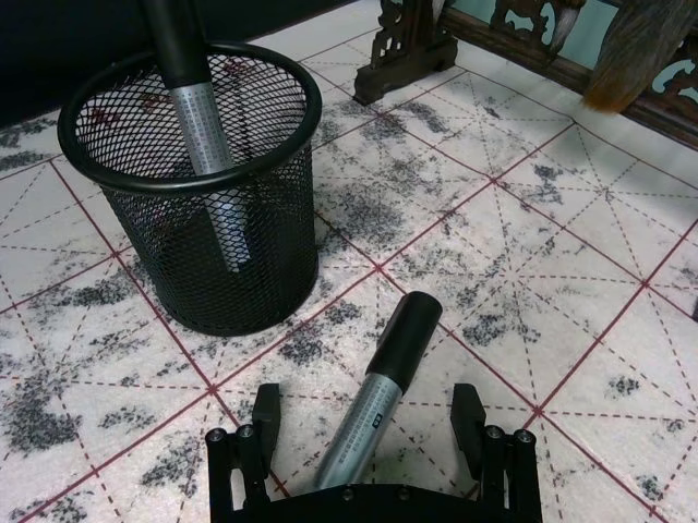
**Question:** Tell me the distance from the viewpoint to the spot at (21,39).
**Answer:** about 36.9 centimetres

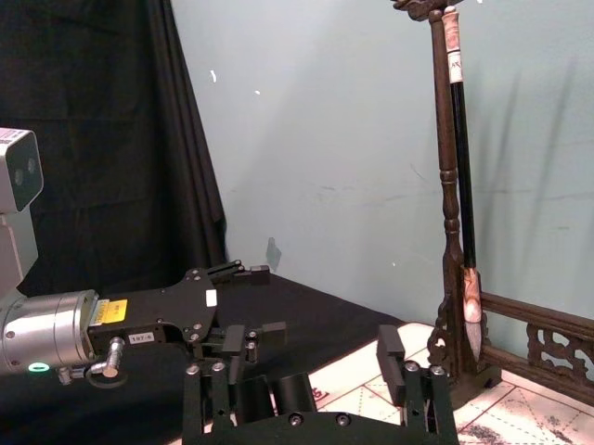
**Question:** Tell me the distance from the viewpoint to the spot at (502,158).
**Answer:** about 35.6 centimetres

